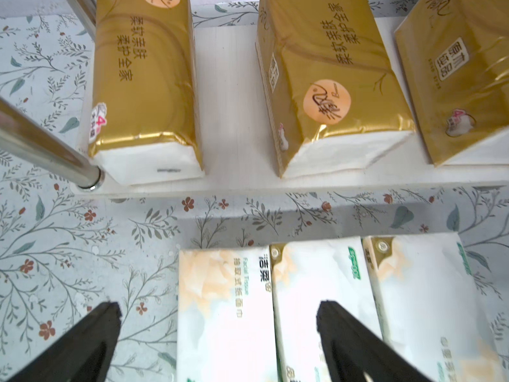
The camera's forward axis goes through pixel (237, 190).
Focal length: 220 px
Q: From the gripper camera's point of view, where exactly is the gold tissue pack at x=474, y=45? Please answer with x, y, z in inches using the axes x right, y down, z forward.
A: (7.6, -4.1, 6.6)
